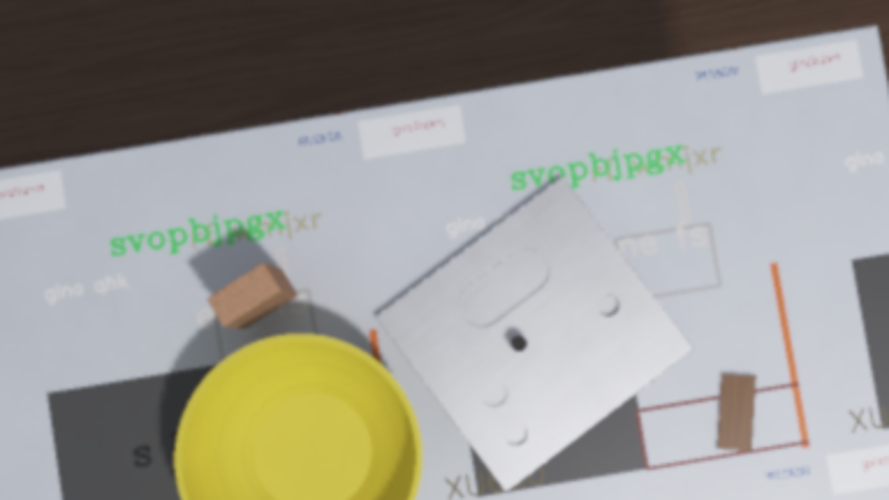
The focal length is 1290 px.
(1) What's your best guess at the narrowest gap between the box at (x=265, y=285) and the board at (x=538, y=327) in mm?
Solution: 65
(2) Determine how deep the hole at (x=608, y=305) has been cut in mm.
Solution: 7
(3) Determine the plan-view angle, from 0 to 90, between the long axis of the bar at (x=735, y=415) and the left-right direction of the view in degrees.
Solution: 86
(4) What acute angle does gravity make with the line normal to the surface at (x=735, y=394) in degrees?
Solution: 0
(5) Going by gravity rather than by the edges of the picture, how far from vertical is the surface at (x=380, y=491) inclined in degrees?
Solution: 46
